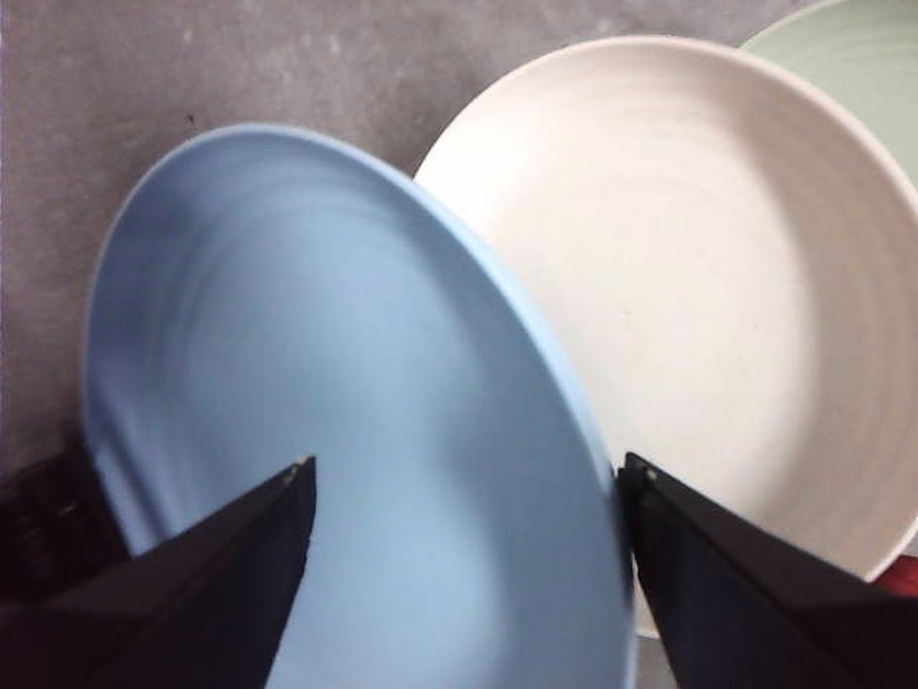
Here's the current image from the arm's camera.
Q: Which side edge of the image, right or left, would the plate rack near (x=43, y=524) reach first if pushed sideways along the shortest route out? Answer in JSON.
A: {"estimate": "left"}
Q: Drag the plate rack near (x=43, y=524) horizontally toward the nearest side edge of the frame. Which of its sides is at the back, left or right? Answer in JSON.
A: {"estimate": "right"}
